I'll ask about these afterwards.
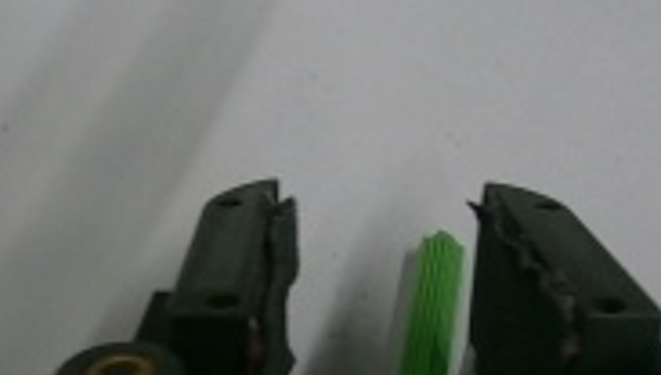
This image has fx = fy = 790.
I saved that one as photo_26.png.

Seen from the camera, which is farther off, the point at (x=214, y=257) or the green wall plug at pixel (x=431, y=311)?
The green wall plug at pixel (x=431, y=311)
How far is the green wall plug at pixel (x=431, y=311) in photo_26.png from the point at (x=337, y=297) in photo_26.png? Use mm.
Approx. 14 mm
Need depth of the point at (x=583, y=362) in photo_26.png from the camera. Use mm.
Approx. 72 mm
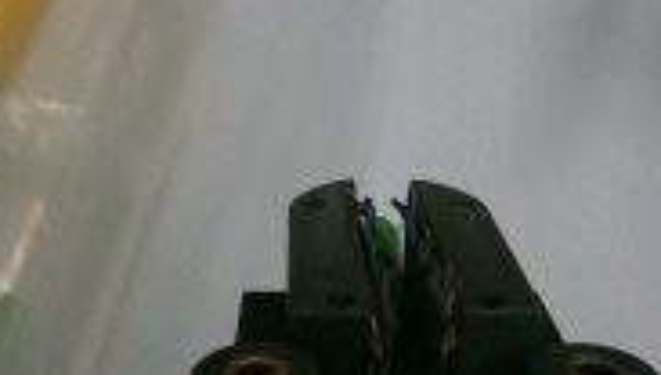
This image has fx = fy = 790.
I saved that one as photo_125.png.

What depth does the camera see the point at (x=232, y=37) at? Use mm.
Approx. 286 mm
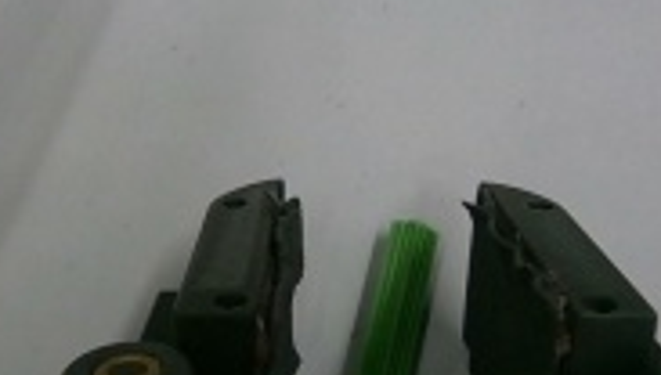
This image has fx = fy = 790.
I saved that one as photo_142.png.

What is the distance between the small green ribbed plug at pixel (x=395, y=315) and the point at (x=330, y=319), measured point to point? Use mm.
Approx. 9 mm
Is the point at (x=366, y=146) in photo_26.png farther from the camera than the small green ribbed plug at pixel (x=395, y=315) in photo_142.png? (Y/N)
Y
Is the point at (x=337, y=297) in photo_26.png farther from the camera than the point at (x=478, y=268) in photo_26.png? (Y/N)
Y
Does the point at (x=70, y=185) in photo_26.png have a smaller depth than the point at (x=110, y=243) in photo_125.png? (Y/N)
Y
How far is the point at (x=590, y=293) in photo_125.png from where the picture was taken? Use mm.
Approx. 247 mm
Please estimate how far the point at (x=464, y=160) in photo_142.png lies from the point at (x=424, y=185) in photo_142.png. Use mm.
Approx. 8 mm
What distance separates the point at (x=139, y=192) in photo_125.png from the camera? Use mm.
Approx. 254 mm
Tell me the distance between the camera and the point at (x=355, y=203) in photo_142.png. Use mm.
Approx. 119 mm
